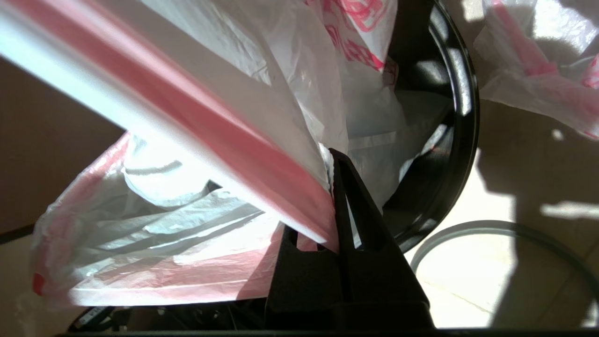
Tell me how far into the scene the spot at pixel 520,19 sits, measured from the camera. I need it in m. Approx. 0.328 meters.
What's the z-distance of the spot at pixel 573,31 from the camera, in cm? Approx. 31.6 centimeters.
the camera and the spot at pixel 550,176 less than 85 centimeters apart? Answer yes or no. Yes.
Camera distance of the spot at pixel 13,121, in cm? Approx. 59.5 centimeters.
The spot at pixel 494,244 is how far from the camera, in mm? Approx. 426 millimeters.
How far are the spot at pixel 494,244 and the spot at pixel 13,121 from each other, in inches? Approx. 35.2 inches.
